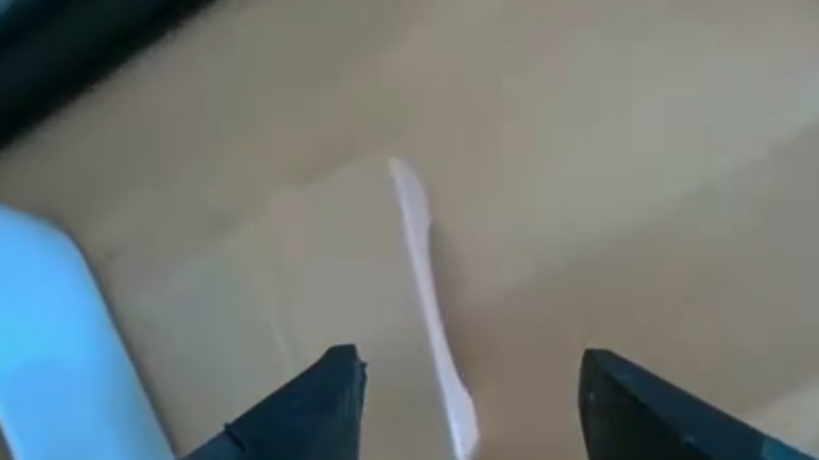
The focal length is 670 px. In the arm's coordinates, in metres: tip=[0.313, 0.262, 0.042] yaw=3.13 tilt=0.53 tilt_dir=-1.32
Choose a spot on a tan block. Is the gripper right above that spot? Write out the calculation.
Tan block: at (364, 308)
Where the gripper would land: (483, 386)
Gap right in the image ≈ -0.022 m
Gap up in the image ≈ 0.016 m
Image right, in the arm's axes = (cos(yaw), sin(yaw)) = (cos(3.13), sin(3.13)) = (-1.000, 0.012)
Image up, in the arm's axes = (-sin(yaw), cos(yaw)) = (-0.012, -1.000)
Move = gap right × image right + gap up × image up = -0.022 × (-1.000, 0.012) + 0.016 × (-0.012, -1.000) = (0.022, -0.016) m
Goal = tip + move = (0.313, 0.262) + (0.022, -0.016) = (0.335, 0.246) m
Distance to move = √(0.022² + (-0.016)²) = 0.027 m
Lined up (within 0.02 m)? 0.027 ≥ 0.02, so no
